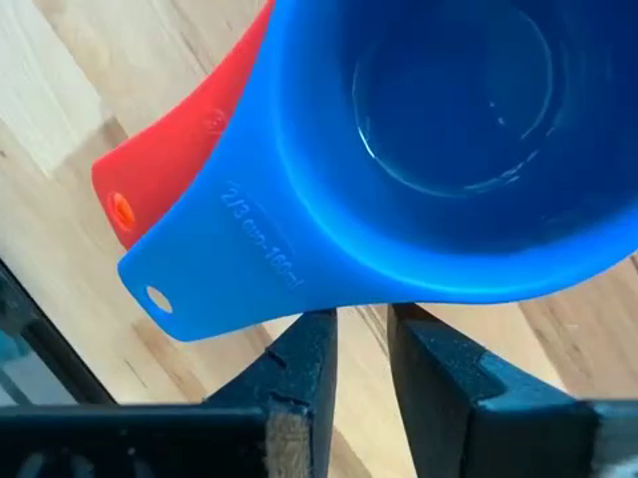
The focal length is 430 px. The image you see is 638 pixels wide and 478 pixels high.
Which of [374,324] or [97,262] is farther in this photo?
[97,262]

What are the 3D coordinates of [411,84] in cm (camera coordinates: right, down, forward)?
(2.6, -4.3, 12.1)

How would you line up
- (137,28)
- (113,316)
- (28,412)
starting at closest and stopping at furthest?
(28,412)
(137,28)
(113,316)

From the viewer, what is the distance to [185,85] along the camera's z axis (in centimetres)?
14.8

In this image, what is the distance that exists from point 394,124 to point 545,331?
0.288ft

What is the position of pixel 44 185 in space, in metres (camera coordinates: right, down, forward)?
(-0.111, -0.022, 0.176)

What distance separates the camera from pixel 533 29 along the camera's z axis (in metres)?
0.11

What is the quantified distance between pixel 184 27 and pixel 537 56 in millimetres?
108

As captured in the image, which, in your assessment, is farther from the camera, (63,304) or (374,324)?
(63,304)

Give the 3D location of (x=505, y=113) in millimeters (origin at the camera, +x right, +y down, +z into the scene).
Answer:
(51, -34, 117)

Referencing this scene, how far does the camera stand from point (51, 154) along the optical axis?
17.0 centimetres

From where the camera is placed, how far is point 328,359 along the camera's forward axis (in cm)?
7.5

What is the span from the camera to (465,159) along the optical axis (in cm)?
12.2

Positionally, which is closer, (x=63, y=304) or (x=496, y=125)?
(x=496, y=125)

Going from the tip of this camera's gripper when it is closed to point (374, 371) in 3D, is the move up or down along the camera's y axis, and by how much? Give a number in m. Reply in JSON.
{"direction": "down", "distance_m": 0.032}

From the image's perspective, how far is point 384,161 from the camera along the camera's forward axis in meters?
0.12

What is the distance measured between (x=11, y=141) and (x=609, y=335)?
0.23 meters

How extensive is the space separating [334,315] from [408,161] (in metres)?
0.06

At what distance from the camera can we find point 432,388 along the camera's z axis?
7.4 cm

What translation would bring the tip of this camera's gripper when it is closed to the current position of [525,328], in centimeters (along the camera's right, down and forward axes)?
(5.9, 1.2, 3.8)

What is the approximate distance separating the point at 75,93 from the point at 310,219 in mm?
130

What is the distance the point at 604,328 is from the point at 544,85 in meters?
0.08

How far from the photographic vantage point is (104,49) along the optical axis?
15.0 centimetres

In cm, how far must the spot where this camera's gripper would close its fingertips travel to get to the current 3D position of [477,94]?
6.7

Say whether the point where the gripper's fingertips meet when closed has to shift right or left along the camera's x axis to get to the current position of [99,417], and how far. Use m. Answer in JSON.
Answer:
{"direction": "left", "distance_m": 0.030}

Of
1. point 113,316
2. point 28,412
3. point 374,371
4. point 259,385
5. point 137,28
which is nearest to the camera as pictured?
point 28,412

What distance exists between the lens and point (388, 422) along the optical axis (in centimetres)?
17.4
